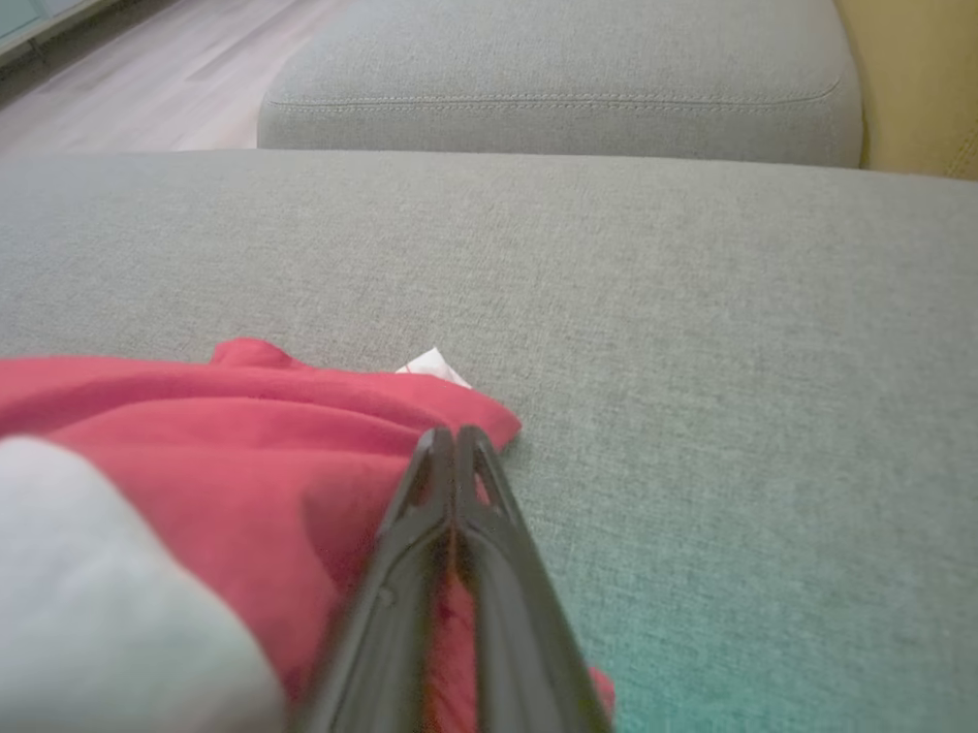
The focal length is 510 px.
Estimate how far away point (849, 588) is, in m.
0.121
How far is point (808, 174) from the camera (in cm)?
23.8
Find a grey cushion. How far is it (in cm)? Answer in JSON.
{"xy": [673, 73], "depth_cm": 38.6}
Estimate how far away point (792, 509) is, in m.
0.134
